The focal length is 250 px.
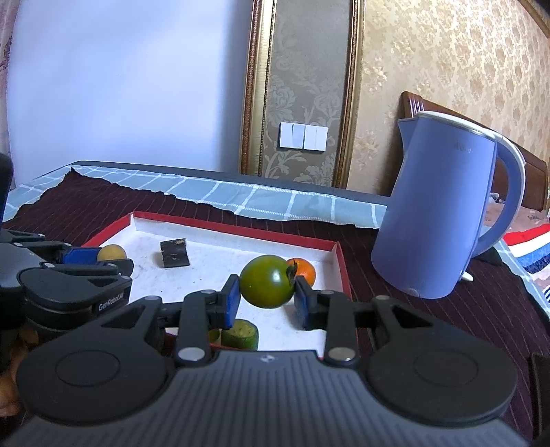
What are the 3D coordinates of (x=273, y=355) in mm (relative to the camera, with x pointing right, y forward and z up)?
(2, 57, -34)

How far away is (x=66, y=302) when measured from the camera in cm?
8.6

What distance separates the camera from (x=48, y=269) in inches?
4.12

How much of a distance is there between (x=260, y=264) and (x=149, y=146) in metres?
0.969

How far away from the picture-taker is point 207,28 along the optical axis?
0.750 metres

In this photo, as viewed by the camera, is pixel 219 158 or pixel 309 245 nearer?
pixel 309 245

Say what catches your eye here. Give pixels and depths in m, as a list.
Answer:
- blue electric kettle [437,210]: 0.255 m
- green tomato [267,285]: 0.126 m

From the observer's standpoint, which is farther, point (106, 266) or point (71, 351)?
point (106, 266)

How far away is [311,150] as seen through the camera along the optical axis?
898mm

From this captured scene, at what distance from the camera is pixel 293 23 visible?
2.303 ft

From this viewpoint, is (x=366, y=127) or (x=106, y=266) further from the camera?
(x=366, y=127)

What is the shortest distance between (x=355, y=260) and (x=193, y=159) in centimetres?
79.2

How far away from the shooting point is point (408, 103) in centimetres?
84.6

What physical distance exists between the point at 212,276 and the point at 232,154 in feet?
2.436

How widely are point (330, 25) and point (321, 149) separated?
18.77 inches

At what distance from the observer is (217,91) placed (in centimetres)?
86.1

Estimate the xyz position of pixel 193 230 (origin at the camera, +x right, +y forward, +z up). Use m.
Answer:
(-0.105, 0.359, -0.018)

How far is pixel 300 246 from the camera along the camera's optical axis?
34.5 centimetres
